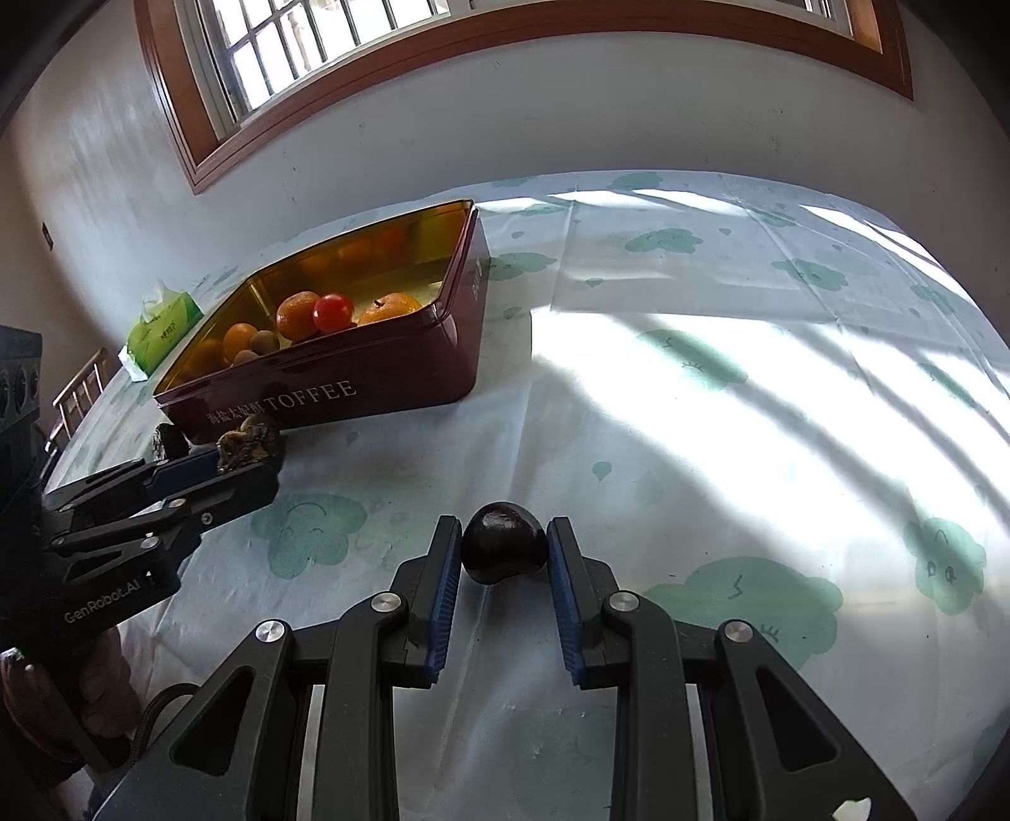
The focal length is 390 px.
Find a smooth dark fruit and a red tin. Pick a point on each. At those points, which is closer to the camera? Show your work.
Smooth dark fruit: pixel (503, 537), depth ~ 11.1 cm
Red tin: pixel (415, 360), depth ~ 16.7 cm
Depths: 11.1 < 16.7
Closer: smooth dark fruit
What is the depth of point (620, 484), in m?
0.138
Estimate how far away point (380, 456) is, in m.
0.173
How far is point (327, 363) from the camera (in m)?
0.167
